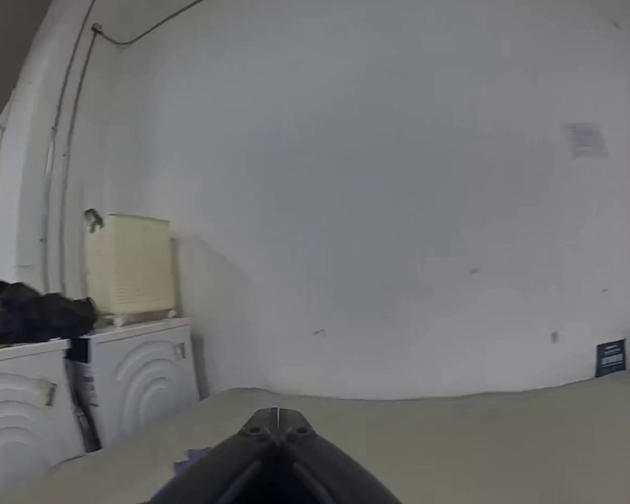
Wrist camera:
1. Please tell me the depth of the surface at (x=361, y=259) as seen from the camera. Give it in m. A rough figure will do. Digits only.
1.22
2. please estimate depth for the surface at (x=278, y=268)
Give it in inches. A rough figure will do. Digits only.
52
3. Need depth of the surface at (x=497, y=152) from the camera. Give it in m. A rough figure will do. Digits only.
1.09
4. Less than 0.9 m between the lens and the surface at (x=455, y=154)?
no
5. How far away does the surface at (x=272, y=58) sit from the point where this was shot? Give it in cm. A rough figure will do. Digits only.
144
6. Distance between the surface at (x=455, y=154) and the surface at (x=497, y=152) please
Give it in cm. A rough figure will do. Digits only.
18
